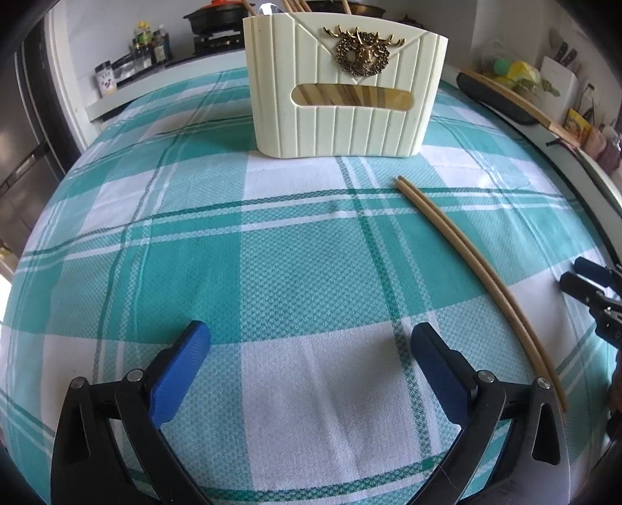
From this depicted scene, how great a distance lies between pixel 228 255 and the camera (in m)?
0.138

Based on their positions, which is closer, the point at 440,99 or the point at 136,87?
the point at 440,99

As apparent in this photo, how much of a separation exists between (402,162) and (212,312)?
19.8cm

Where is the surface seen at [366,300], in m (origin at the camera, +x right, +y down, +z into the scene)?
(0.030, 0.023, 0.122)

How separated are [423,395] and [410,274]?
0.226ft

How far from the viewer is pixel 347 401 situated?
0.306 ft

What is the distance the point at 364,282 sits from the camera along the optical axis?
0.420 feet

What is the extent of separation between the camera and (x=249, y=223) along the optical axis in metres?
0.153

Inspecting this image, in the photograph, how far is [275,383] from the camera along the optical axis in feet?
0.322

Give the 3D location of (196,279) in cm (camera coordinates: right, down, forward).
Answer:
(-6.5, 1.3, 12.8)

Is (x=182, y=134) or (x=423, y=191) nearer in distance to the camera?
(x=423, y=191)

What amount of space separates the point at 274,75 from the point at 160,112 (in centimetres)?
33.1

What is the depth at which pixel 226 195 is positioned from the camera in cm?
16.9

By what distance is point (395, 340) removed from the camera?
10.9 cm

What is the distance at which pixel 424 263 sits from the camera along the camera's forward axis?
135 mm

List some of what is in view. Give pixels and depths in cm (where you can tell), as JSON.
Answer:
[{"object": "desk", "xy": [271, 272], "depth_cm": 13.2}, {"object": "cream ribbed utensil holder", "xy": [342, 85], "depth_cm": 14.4}, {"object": "brass deer emblem", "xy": [363, 48]}]

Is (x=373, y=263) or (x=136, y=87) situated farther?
(x=136, y=87)

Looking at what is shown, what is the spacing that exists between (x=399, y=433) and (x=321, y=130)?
0.207 meters
